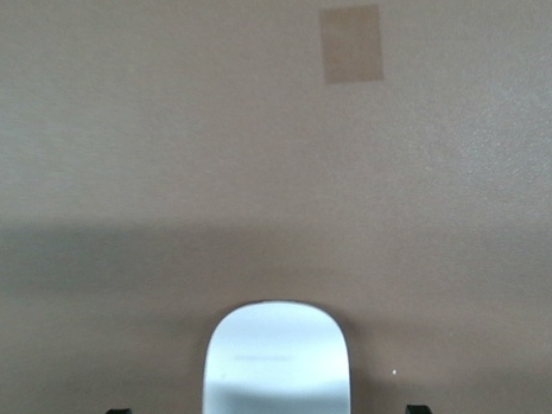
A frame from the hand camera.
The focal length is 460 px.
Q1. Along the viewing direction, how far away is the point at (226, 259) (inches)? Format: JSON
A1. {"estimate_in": 7.5}

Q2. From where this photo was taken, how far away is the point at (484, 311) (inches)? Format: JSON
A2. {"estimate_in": 7.2}

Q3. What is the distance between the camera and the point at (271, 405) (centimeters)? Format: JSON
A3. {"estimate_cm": 17.5}

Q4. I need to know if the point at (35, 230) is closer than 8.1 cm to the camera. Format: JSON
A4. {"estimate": false}

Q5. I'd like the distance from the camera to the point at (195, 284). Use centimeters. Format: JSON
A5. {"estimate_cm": 19.3}

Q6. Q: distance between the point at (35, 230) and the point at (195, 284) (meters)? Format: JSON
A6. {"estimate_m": 0.071}

